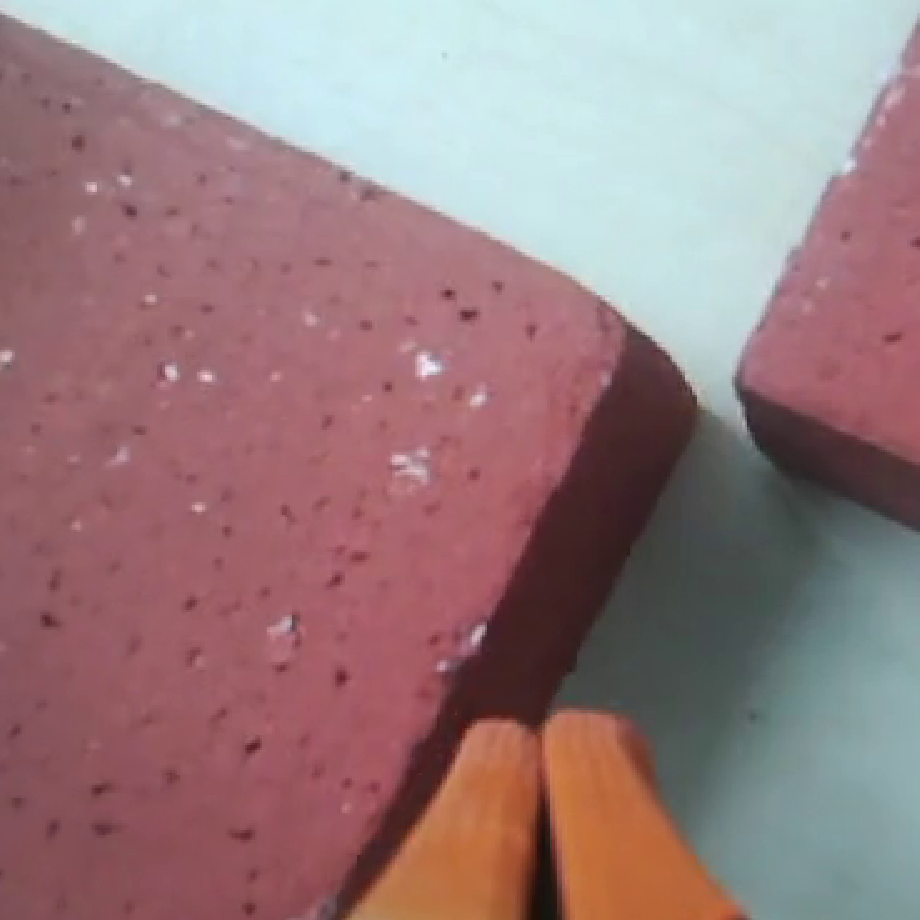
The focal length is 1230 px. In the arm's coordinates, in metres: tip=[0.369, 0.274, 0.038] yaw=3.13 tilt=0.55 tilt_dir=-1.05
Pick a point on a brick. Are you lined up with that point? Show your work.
Brick: pixel (198, 478)
Going straight down, the gripper lands at: (655, 759)
Offset right in the picture ≈ -0.043 m
Offset up in the picture ≈ 0.033 m
Picture right, in the arm's axes = (cos(yaw), sin(yaw)) = (cos(3.13), sin(3.13)) = (-1.000, 0.012)
Picture up, in the arm's axes = (-sin(yaw), cos(yaw)) = (-0.012, -1.000)
Move = offset right × picture right + offset up × picture up = -0.043 × (-1.000, 0.012) + 0.033 × (-0.012, -1.000) = (0.043, -0.034) m
Goal = tip + move = (0.369, 0.274) + (0.043, -0.034) = (0.412, 0.240) m
Distance to move = √(0.043² + (-0.034)²) = 0.055 m
Lined up (within 0.02 m)? 0.055 ≥ 0.02, so no
